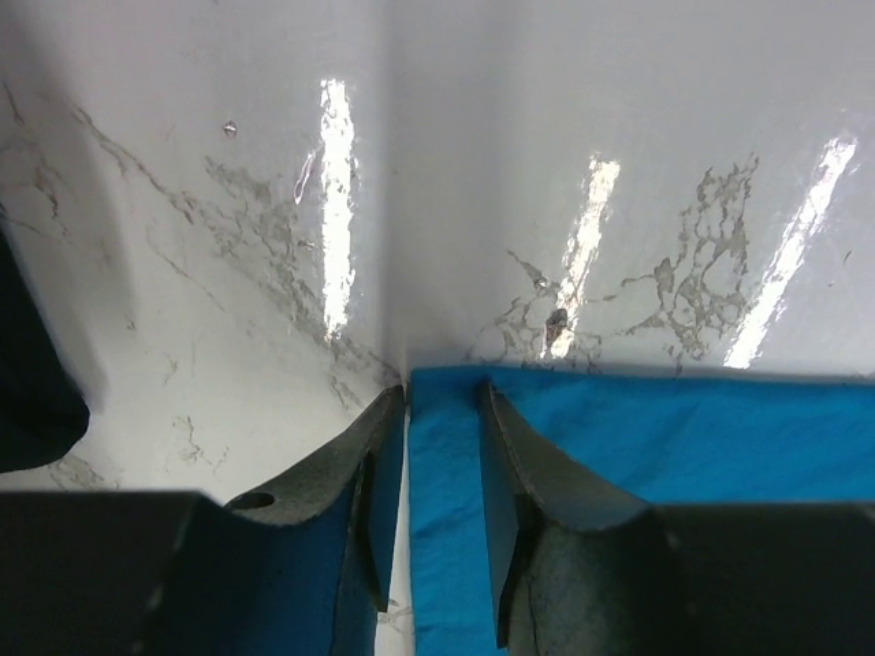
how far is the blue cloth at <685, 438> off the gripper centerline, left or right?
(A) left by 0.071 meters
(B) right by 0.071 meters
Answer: B
